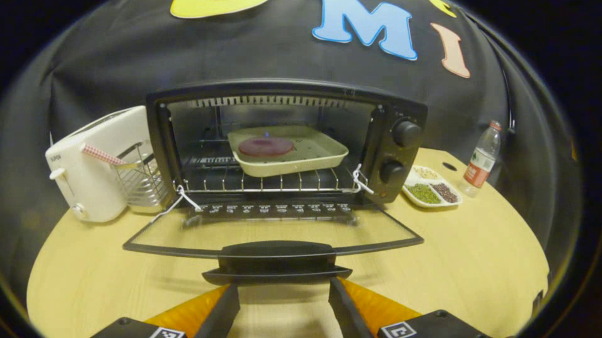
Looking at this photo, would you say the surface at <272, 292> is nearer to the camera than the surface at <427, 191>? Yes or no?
Yes
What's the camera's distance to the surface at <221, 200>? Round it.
It's about 25 centimetres away.
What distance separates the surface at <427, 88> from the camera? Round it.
56 centimetres from the camera.
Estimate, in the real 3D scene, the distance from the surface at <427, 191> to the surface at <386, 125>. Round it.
Looks like 22 centimetres.
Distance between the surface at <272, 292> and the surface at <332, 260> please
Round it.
approx 9 centimetres
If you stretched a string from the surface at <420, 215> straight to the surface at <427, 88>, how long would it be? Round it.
The distance is about 56 centimetres.
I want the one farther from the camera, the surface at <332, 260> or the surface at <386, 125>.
The surface at <386, 125>, it's more distant.
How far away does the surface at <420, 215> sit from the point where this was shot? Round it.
Looks like 30 centimetres.
